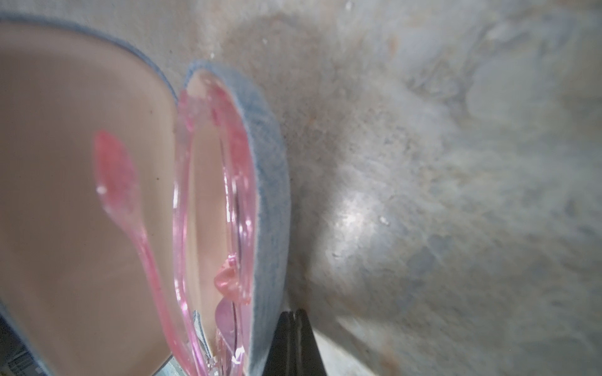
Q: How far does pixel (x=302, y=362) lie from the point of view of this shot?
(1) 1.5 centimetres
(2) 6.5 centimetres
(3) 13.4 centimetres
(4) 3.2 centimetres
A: 2
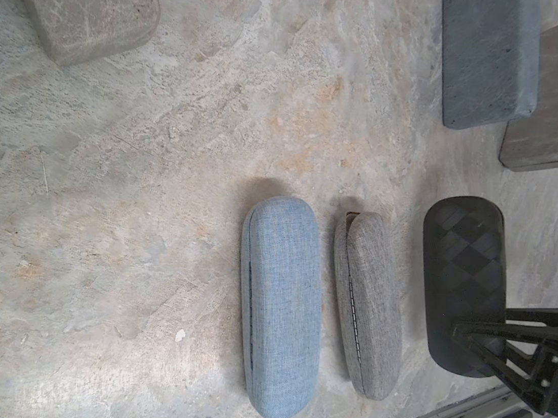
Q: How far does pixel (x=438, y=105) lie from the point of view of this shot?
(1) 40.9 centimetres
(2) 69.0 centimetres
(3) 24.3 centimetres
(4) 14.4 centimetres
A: 1
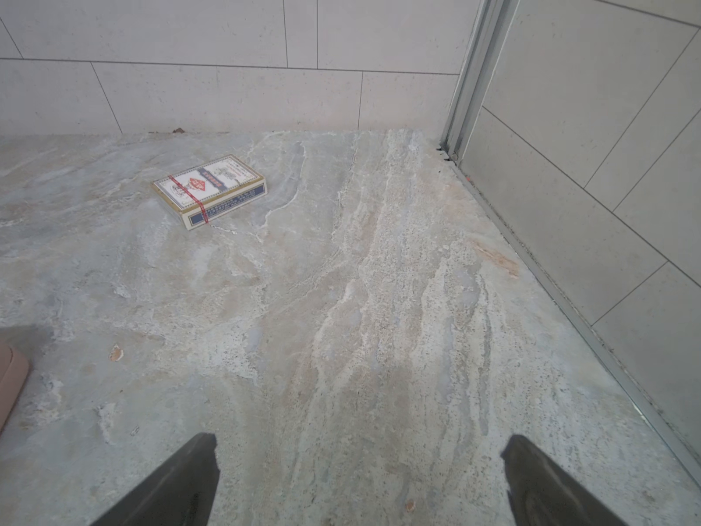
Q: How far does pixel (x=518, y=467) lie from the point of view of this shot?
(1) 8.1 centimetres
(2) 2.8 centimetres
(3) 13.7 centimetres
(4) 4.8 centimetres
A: 1
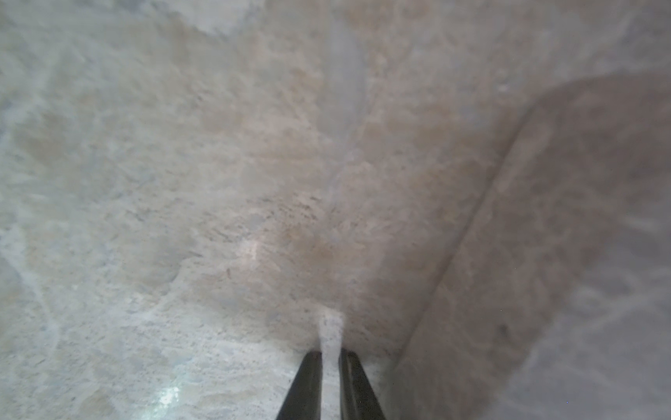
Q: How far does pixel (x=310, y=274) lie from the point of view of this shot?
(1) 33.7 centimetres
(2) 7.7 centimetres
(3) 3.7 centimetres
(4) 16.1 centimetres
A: 2
